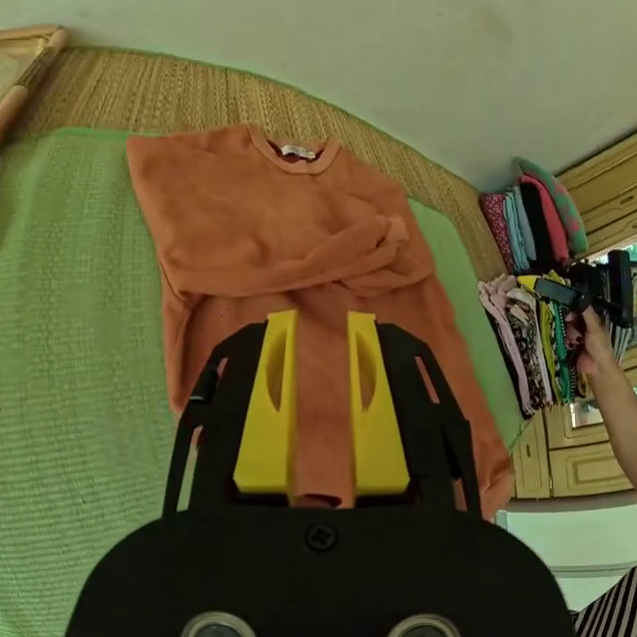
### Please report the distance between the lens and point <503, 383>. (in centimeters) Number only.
72.3

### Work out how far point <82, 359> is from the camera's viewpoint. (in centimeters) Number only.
23.1

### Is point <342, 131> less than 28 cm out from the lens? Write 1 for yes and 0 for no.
0

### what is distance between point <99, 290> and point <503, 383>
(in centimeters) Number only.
95.1

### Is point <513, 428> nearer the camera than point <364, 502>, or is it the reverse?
point <364, 502>

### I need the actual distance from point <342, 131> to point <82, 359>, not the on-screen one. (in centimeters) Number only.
73.2

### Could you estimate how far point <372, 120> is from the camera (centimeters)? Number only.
75.4

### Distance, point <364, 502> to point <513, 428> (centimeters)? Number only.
88.4

